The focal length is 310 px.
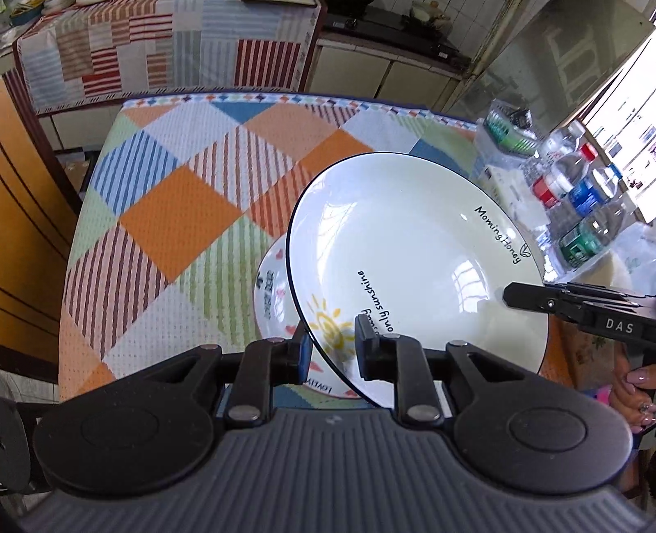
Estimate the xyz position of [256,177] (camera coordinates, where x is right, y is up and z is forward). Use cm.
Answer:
(-10.4, 10.5, 40.3)

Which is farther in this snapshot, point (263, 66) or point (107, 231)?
point (263, 66)

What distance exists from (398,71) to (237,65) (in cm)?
69.8

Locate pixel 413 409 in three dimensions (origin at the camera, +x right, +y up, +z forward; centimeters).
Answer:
(1.9, -3.6, 6.3)

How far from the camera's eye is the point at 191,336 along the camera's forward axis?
28.5 cm

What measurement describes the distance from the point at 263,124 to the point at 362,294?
0.39 m

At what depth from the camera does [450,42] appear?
1.19 metres

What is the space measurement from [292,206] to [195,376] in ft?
1.09

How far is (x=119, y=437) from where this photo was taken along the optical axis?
0.04 m

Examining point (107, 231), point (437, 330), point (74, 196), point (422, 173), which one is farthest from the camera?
point (74, 196)

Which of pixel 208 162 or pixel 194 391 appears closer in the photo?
pixel 194 391

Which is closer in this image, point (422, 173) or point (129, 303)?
point (422, 173)

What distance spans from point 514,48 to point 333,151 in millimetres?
1889

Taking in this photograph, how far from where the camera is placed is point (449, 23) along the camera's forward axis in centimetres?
115.0

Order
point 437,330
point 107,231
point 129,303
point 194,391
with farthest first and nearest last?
1. point 107,231
2. point 129,303
3. point 437,330
4. point 194,391

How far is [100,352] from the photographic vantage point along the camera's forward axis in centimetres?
24.5

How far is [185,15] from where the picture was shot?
0.75 m

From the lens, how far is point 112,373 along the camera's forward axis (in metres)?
0.24

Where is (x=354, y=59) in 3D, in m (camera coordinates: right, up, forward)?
(0.092, 0.817, 1.096)

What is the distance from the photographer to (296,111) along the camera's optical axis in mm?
495

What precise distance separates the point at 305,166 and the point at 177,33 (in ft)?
3.13

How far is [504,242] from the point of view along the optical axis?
22.2 cm

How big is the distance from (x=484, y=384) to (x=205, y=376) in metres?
0.08
